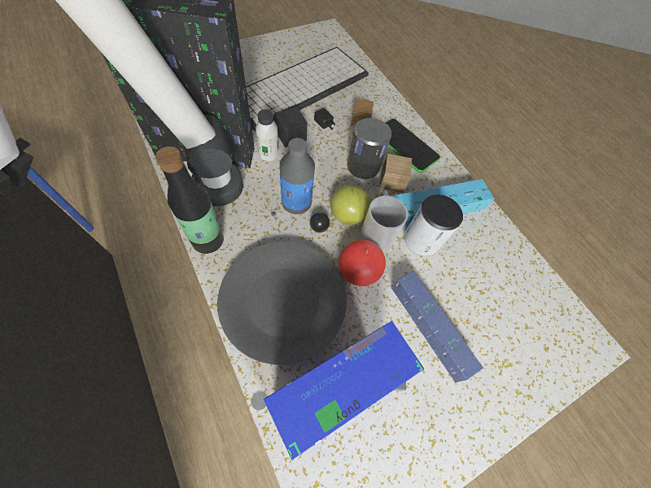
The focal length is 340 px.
(1) which of the plug seen at 324,118 and the mug seen at 385,216 does the camera see from farther away
1. the plug
2. the mug
Solution: 1. the plug
(2) I need to know: is point 264,298 nearer the camera than the keyboard seen at 303,83 is?
1. Yes
2. No
Solution: 1. Yes
(3) How far off is point 304,355 from whoever took this picture?
1. 102.7 centimetres
2. 197.1 centimetres
3. 53.5 centimetres
Solution: 3. 53.5 centimetres
(4) Please report the distance between the lens and the can seen at 433,224.
1. 26.9 centimetres
2. 12.7 centimetres
3. 57.0 centimetres
Solution: 3. 57.0 centimetres
